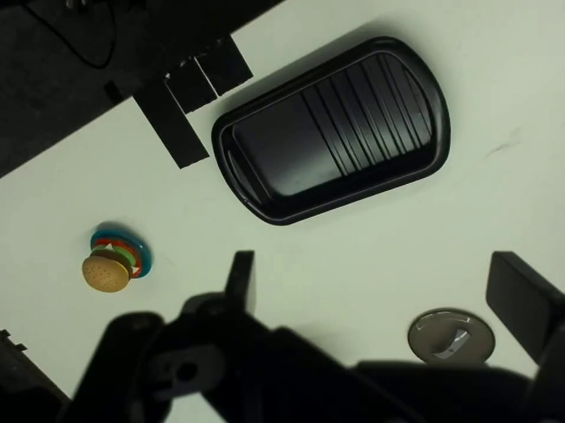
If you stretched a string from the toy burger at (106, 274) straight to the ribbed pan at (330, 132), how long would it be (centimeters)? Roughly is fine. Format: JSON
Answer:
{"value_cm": 39}
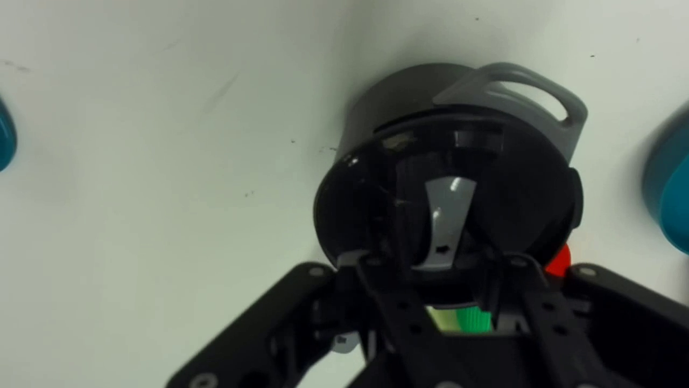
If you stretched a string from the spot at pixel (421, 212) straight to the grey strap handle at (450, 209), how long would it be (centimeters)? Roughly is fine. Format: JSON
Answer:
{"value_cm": 1}
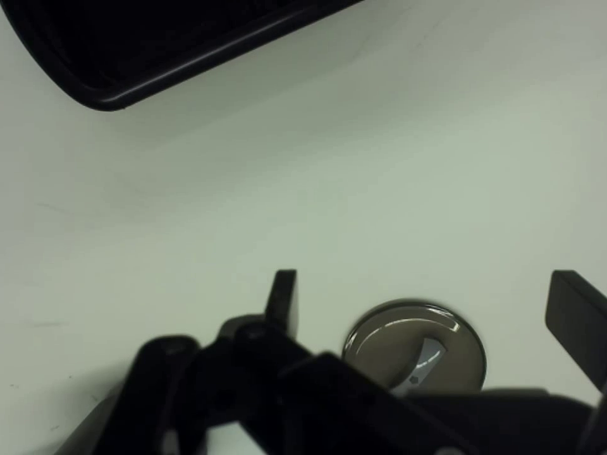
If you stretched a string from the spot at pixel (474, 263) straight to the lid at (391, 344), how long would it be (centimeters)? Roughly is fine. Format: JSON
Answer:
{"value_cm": 9}
